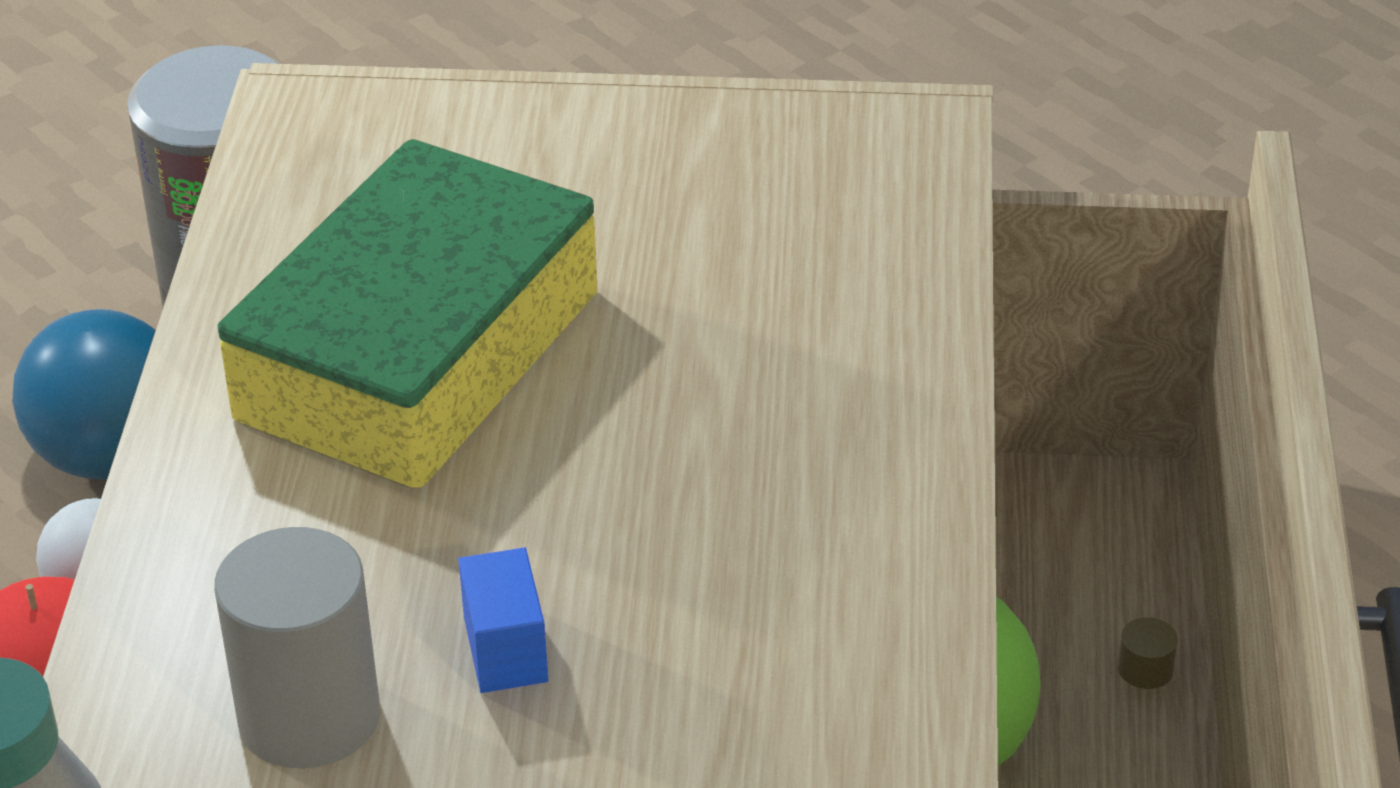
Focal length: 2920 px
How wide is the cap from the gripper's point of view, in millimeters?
19
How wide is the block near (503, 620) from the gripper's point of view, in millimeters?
21
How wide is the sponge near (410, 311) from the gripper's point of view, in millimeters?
81
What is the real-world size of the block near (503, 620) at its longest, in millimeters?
39
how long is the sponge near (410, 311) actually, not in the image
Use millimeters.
119
